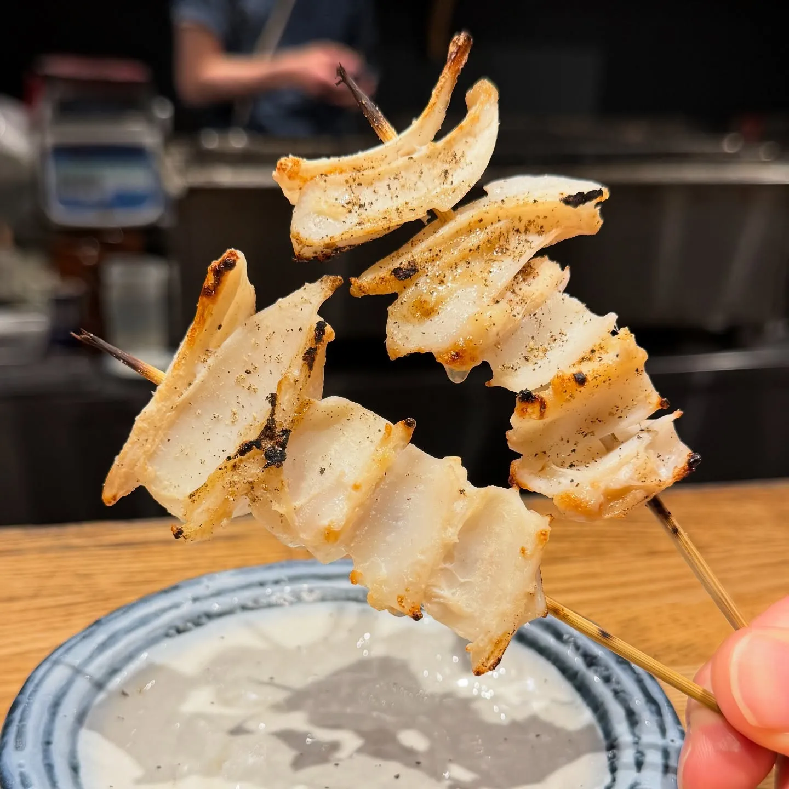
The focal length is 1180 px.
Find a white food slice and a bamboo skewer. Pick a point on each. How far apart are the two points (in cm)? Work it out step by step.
White food slice: at (233, 412), depth ≈ 19.7 cm
Bamboo skewer: at (552, 604), depth ≈ 19.6 cm
Difference in the image plane ≈ 6.2 cm
Depth difference = 19.7 − 19.6 = 0.1 cm
Total distance = √(difference in the image plane² + depth difference²) = √(6.2² + 0.1²) = 6.2 cm
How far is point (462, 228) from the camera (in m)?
0.198
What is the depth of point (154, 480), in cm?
19.6
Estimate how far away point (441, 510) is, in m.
0.196
